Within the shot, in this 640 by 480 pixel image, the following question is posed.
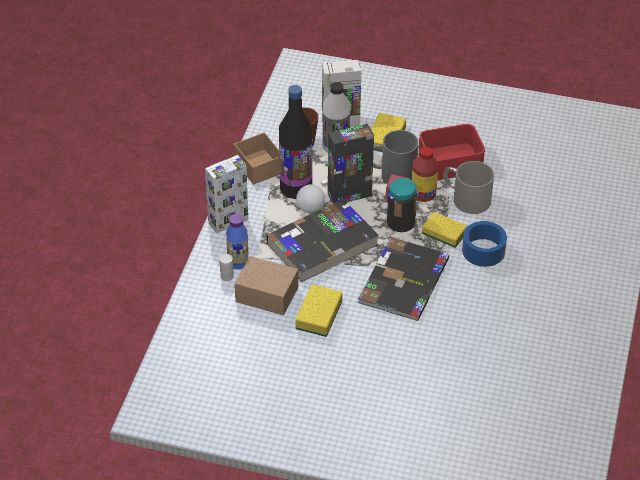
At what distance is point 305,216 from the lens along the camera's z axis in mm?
3685

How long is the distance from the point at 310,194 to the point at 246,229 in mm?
209

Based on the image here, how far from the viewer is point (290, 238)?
3.635 metres

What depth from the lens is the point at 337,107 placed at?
3780 millimetres

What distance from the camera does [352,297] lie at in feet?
11.658

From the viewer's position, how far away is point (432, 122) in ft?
12.995

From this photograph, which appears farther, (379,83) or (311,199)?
(379,83)

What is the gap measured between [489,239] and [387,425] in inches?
23.05

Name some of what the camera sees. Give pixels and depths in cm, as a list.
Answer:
- cylinder (226, 267): 355.6 cm

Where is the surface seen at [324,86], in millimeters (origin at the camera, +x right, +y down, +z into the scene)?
(11, -364, 3837)

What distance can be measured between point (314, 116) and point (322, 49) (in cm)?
162.6

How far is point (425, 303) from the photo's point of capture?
11.567 ft

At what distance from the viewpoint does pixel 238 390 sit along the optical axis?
3.369 m

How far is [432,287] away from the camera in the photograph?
355.6cm

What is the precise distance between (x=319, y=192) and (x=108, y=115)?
168.8 centimetres

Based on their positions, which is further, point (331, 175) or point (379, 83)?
point (379, 83)

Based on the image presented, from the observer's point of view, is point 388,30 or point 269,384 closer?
point 269,384

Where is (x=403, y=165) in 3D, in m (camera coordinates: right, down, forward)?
(0.193, -0.172, 3.748)
